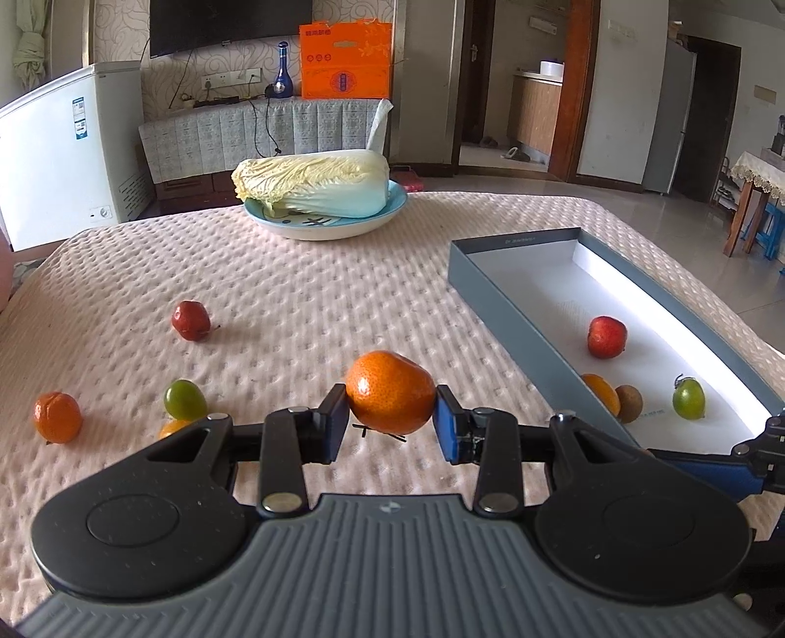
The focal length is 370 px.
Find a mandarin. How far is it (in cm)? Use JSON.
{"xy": [390, 393], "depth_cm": 13.1}
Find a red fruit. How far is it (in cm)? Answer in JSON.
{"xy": [190, 320], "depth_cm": 25.1}
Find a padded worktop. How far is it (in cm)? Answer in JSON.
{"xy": [295, 275], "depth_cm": 34.5}
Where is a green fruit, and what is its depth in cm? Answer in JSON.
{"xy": [185, 399], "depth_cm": 19.4}
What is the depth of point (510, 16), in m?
2.54
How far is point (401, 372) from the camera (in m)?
0.14
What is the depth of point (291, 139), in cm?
153.5
